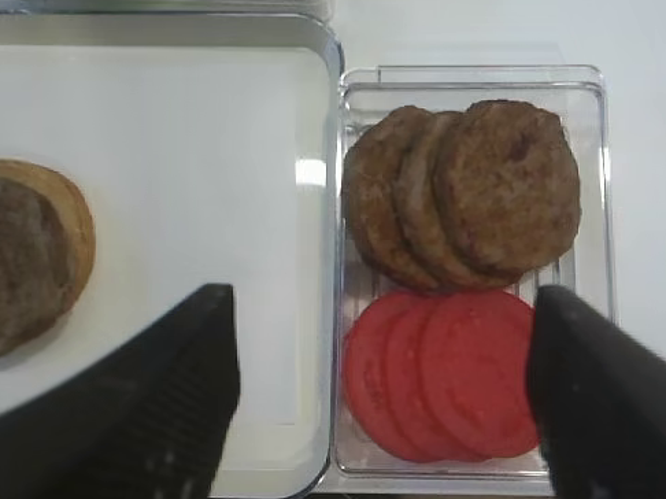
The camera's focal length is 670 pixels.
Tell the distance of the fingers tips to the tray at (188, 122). Something like 0.295 m.
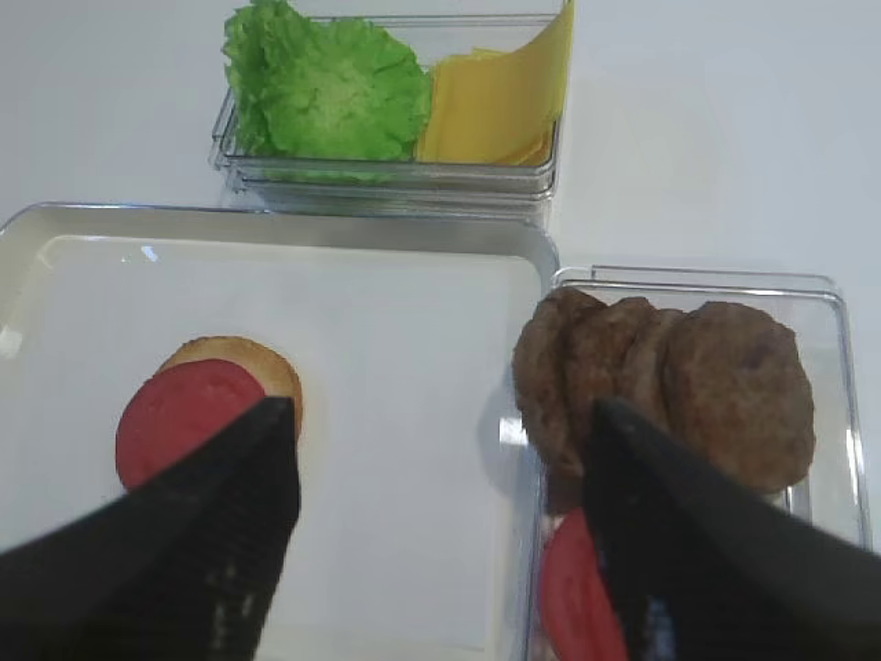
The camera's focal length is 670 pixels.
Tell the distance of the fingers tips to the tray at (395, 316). Something like 0.279 m.
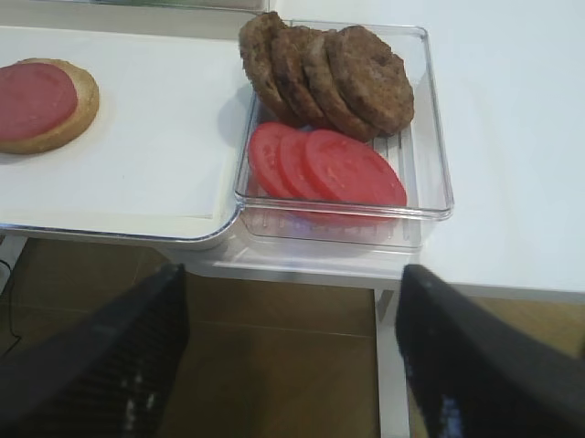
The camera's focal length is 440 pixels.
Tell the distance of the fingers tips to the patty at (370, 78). Something like 0.254 m.
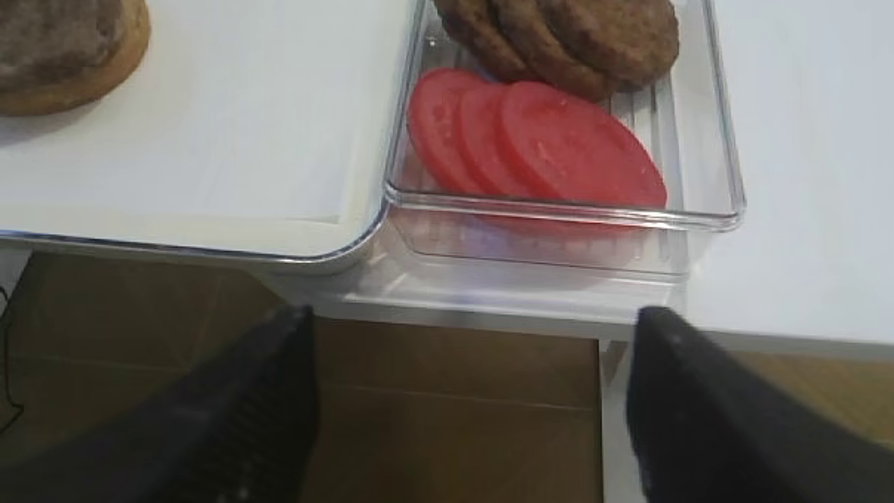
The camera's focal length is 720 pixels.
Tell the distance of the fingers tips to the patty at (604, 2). Something like 0.247 m.
